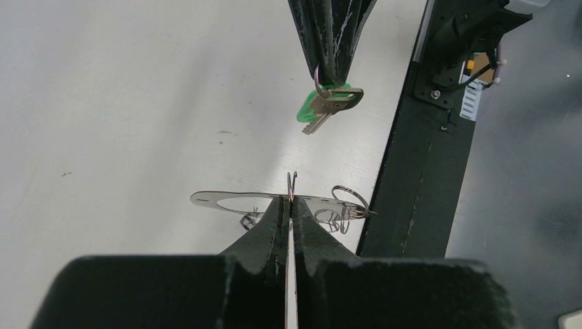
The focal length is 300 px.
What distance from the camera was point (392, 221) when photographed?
1.447ft

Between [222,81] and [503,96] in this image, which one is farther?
[503,96]

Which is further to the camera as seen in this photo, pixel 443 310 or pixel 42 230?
pixel 42 230

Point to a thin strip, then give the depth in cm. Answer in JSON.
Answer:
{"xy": [226, 199], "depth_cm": 41.5}

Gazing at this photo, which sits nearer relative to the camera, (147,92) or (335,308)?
(335,308)

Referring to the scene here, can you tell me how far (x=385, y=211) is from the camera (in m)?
0.441

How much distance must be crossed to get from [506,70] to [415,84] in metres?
0.173

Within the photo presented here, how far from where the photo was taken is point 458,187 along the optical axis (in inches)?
18.15

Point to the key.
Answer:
[322,109]

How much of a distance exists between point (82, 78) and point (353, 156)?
40.1 centimetres

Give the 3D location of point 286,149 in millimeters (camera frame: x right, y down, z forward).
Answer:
(-13, -26, 434)

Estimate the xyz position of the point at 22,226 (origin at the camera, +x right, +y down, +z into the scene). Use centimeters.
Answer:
(-35.2, 7.7, 38.0)

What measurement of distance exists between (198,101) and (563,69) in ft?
2.026

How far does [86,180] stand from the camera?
15.59 inches

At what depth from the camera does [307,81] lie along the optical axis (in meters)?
0.451

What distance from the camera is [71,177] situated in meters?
0.394

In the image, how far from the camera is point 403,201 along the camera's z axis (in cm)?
44.7

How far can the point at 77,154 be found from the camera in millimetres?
399

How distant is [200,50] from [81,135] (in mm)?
202
